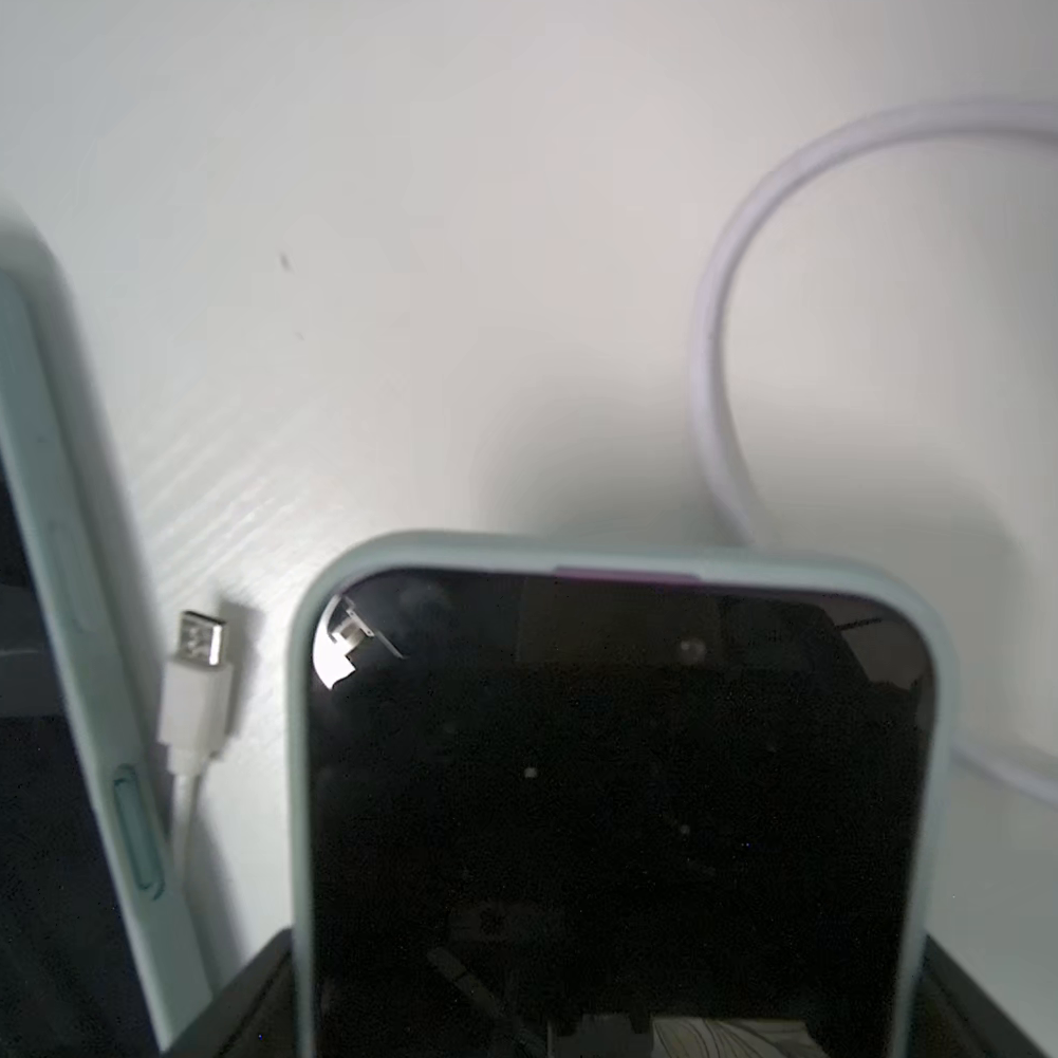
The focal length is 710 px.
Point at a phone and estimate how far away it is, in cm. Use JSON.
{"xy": [616, 768], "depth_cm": 7.9}
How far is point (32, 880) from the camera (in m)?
0.12
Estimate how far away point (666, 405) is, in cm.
11.2
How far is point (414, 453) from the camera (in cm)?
11.7
